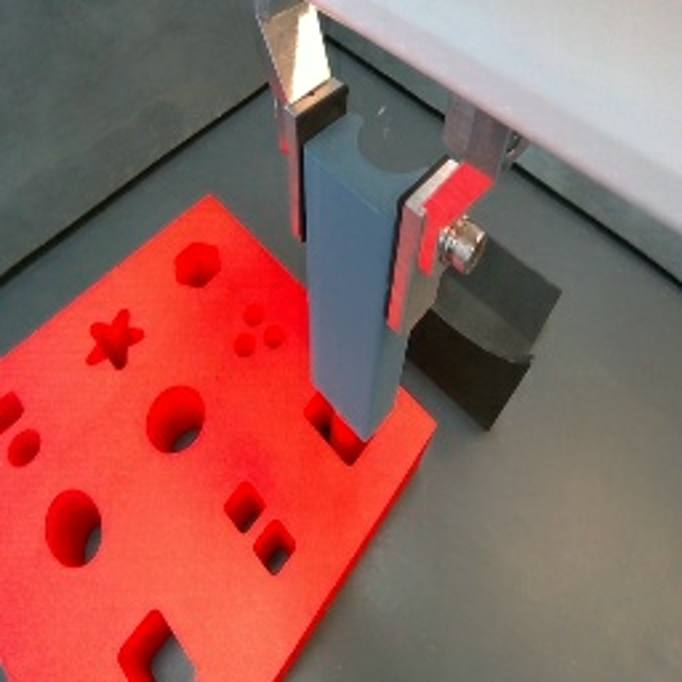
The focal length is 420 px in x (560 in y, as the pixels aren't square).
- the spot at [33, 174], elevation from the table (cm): 3.7
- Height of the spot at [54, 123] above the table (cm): 5.2
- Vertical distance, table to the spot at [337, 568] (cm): 4.8
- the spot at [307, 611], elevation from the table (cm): 4.8
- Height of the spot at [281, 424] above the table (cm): 4.9
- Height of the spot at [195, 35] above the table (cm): 5.5
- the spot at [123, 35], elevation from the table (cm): 7.2
